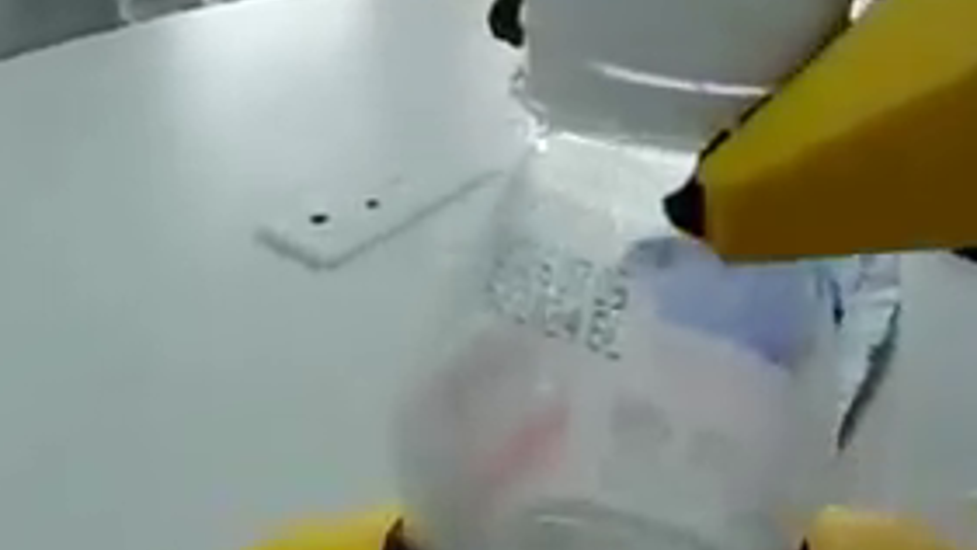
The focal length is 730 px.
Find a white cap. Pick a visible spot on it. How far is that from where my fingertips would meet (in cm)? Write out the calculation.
Where the fingertips would meet: pixel (581, 474), depth ~ 12.4 cm
White cap: pixel (669, 15), depth ~ 6.1 cm
Ahead = object depth - fingertip depth = 6.1 - 12.4 = -6.3 cm
Right of the fingertips ~ 0.9 cm
Down from the fingertips ~ -6.5 cm
Total distance = sqrt(ahead**2 + right**2 + down**2) = sqrt((-6.3)**2 + 0.9**2 + (-6.5)**2) = 9.1 cm
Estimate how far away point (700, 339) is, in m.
0.072
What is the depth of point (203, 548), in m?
0.175
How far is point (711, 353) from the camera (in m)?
0.072
